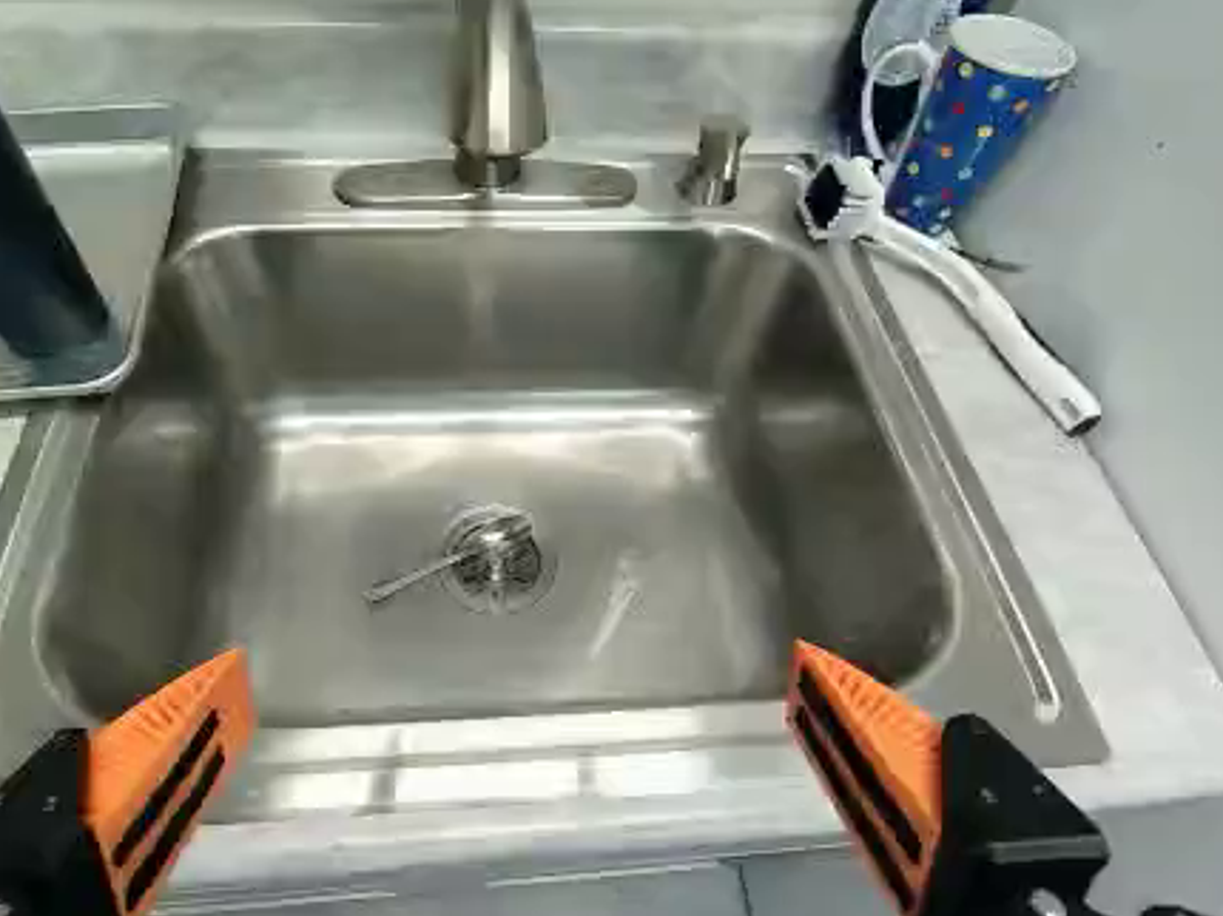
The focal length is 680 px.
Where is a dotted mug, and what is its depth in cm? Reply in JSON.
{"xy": [988, 86], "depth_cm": 47.1}
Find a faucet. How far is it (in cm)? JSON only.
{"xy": [496, 115], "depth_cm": 33.0}
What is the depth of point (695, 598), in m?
0.63
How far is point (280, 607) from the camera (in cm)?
60.8
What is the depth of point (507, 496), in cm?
68.6
